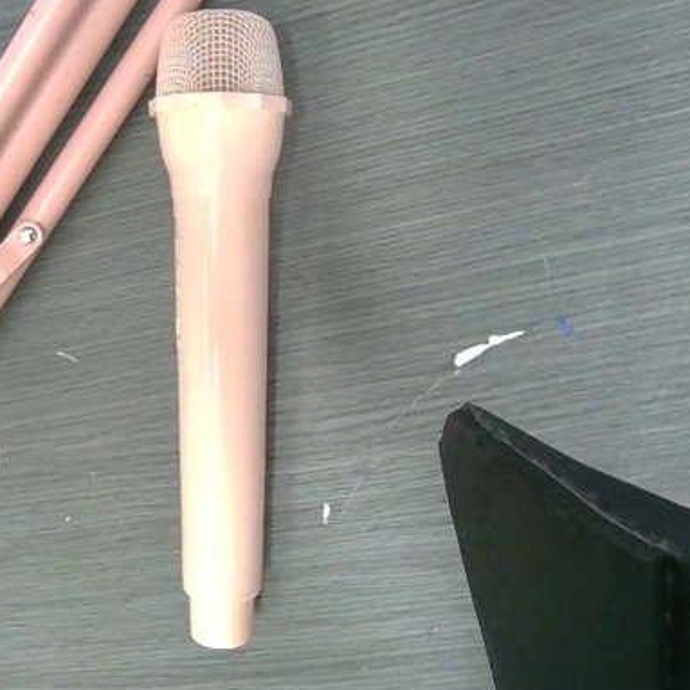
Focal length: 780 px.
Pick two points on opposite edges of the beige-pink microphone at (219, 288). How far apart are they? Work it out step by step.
Real size ≈ 23.1 cm
Edge pixels: (219, 9), (219, 647)
Size in pixels = 647 − 9 = 638 px
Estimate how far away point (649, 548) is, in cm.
7.8
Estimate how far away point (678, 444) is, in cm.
27.7
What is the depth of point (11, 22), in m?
0.317
